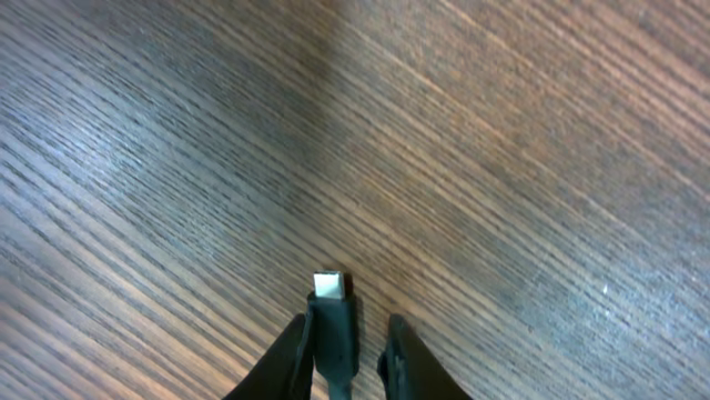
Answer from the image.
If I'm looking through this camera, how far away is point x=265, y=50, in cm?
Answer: about 8.4 cm
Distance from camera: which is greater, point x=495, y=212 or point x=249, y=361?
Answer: point x=249, y=361
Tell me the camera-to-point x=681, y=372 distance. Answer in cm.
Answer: about 8.7 cm
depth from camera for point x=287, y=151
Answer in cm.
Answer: about 8.9 cm
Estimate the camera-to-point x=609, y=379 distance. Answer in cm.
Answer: about 9.0 cm
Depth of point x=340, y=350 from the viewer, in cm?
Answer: about 9.6 cm
